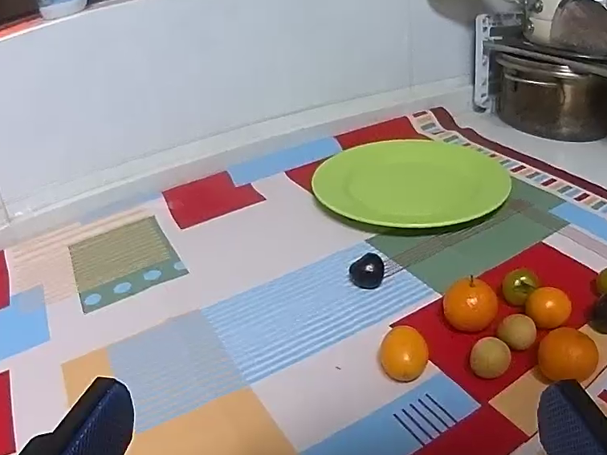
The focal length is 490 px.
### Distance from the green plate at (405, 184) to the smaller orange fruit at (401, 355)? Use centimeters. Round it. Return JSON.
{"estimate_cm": 29}

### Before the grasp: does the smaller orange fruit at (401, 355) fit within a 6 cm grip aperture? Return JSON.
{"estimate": true}

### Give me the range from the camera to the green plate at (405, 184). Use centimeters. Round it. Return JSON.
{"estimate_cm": 56}

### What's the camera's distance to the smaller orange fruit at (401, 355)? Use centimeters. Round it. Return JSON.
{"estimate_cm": 31}

